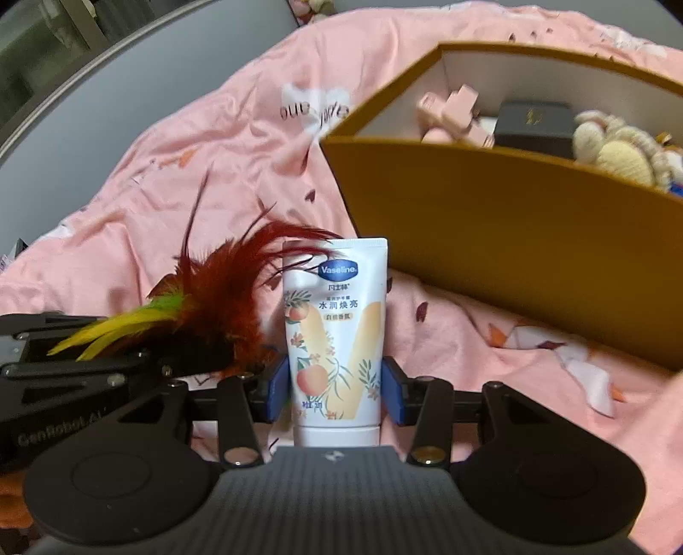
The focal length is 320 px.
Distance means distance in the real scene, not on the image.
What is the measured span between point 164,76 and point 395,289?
60.27 inches

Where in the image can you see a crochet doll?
(618, 149)

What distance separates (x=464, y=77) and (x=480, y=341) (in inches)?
10.13

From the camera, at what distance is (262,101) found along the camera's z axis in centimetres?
38.5

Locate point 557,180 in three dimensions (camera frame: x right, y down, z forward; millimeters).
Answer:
(86, -44, 100)

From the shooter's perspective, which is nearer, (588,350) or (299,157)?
(588,350)

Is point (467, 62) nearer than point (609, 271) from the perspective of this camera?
No

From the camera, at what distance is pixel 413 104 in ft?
0.793

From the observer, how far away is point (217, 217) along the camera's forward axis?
298 millimetres

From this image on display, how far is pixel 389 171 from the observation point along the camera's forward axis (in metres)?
0.150

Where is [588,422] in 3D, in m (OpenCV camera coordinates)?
(0.123, 0.066, 0.113)

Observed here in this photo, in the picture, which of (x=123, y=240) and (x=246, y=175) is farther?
(x=246, y=175)

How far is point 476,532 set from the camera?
0.037 metres

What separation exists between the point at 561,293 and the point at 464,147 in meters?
0.096

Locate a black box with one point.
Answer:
[533,121]

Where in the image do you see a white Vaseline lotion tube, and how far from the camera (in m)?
(335, 324), 0.130 m

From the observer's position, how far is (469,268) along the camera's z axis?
0.174 m

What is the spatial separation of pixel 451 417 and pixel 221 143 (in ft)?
1.580

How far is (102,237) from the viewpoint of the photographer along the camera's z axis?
27.3 cm

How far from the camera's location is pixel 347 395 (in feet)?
0.405
